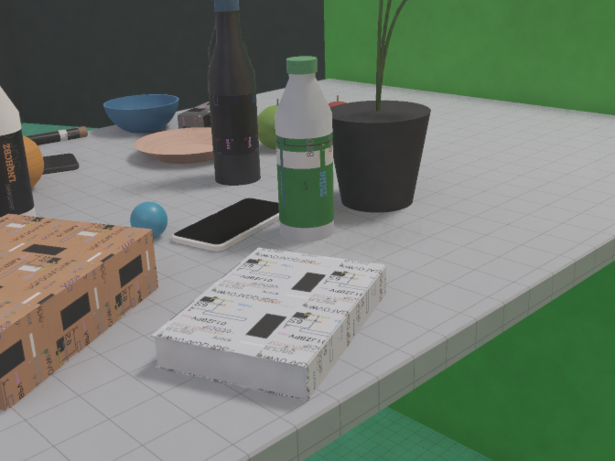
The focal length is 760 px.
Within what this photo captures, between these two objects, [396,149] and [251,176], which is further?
[251,176]

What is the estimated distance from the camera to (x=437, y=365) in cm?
59.3

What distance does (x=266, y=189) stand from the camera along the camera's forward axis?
953 millimetres

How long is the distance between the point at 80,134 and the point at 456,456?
3.417 ft

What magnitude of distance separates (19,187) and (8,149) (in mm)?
45

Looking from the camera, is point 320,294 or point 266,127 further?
point 266,127

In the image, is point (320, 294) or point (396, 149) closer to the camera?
point (320, 294)

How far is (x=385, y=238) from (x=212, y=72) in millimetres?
316

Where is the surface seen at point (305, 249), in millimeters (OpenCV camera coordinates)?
(-2, 19, 767)

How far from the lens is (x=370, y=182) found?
0.844 meters

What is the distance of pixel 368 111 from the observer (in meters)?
0.862

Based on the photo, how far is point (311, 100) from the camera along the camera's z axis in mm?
743

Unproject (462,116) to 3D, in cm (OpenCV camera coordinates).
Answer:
(25.9, -19.1, 129.1)

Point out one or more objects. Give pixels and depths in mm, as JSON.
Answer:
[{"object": "box", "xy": [2, 306], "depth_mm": 531}, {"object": "bowl", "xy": [142, 116], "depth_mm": 1222}, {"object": "book", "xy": [273, 322], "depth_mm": 564}, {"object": "phone", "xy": [229, 225], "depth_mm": 814}]

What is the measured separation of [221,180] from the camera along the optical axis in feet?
3.211

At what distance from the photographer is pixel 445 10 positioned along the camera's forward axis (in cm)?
142.9

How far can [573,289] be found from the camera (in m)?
1.401

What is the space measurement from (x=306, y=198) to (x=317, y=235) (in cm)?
4.3
